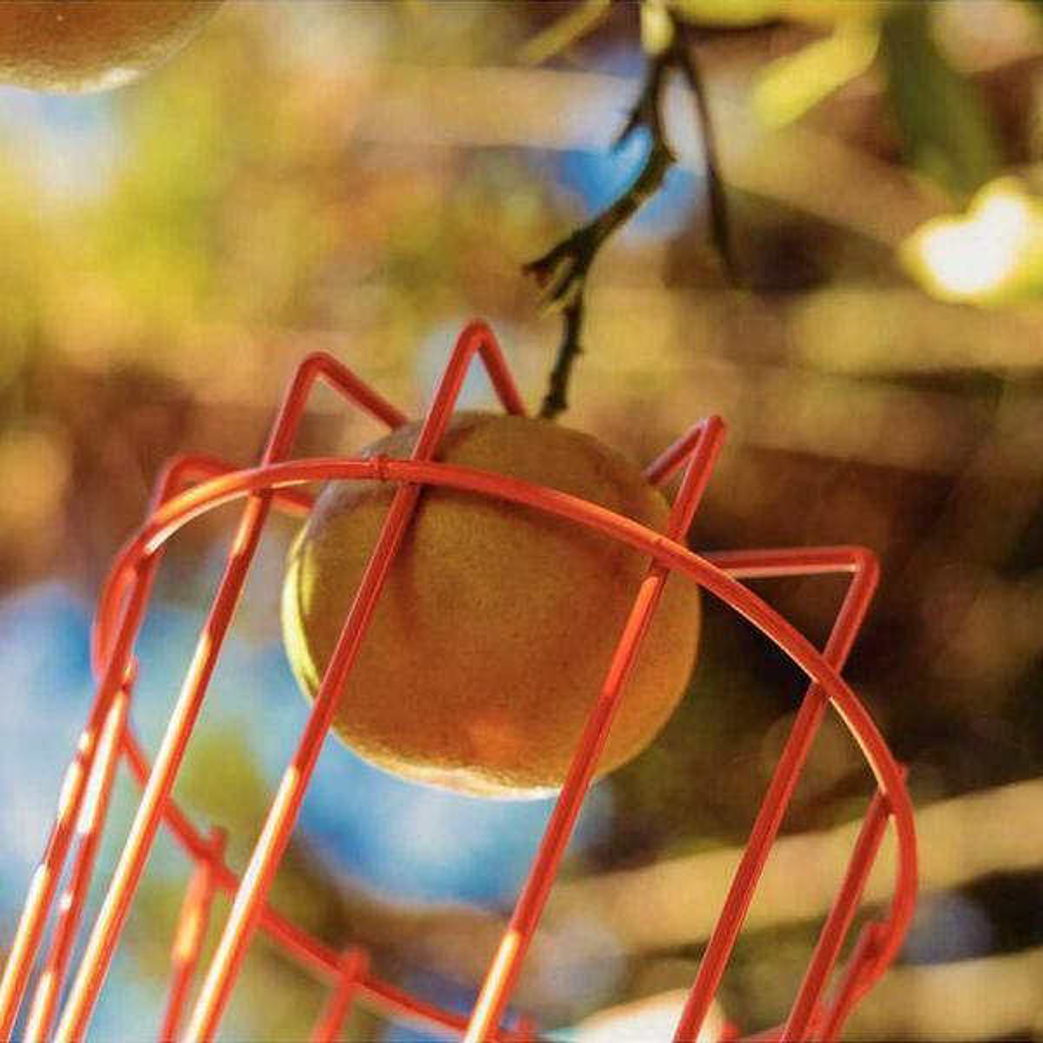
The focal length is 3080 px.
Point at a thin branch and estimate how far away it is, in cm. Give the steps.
Position in the image: (710, 159)
Opposite edges: (682, 26), (734, 284)
Size in the image = √((734 − 682)² + (284 − 26)²) = 263 px
Real size ≈ 5.1 cm
Distance = focal length × real size / size in the image = 3080 × 5.1 / 263 = 59.7 cm
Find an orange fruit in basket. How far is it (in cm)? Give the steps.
Position in the image: (491, 614)
Opposite edges: (285, 621), (699, 611)
Size in the image = √((699 − 285)² + (621 − 611)²) = 414 px
Real size ≈ 7.3 cm
Distance = focal length × real size / size in the image = 3080 × 7.3 / 414 = 54.3 cm
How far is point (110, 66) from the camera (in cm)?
54.6
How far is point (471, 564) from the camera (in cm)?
53.9
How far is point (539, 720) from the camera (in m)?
0.546
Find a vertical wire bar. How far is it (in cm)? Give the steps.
Position in the image: (334, 684)
Opposite edges: (193, 1038), (480, 324)
Size in the image = √((480 − 193)² + (1038 − 324)²) = 770 px
Real size ≈ 12.6 cm
Distance = focal length × real size / size in the image = 3080 × 12.6 / 770 = 50.4 cm
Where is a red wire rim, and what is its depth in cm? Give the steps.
Position in the image: (574, 513)
Opposite edges: (199, 485), (901, 770)
Size in the image = √((901 − 199)² + (770 − 485)²) = 758 px
Real size ≈ 12.7 cm
Distance = focal length × real size / size in the image = 3080 × 12.7 / 758 = 51.6 cm
